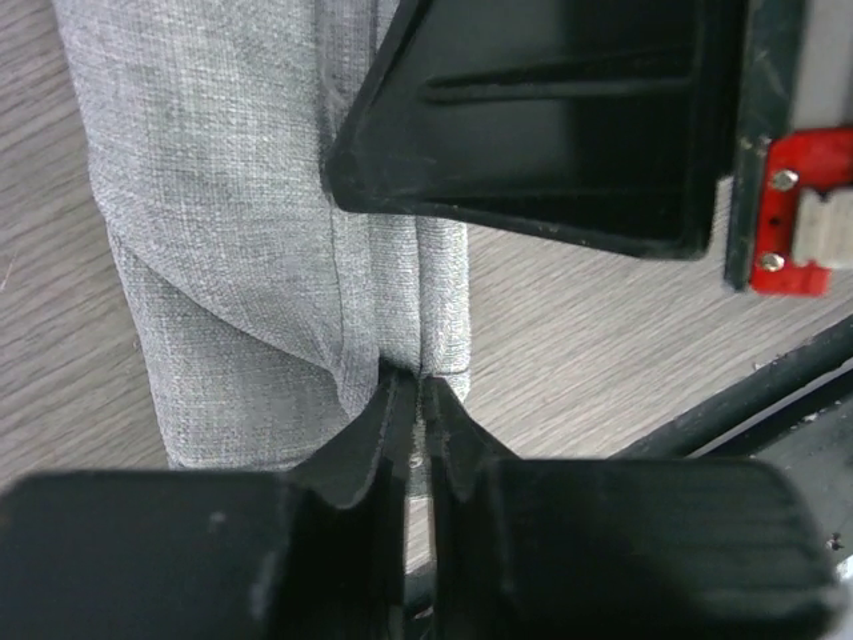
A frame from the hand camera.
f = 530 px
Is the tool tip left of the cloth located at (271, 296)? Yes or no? no
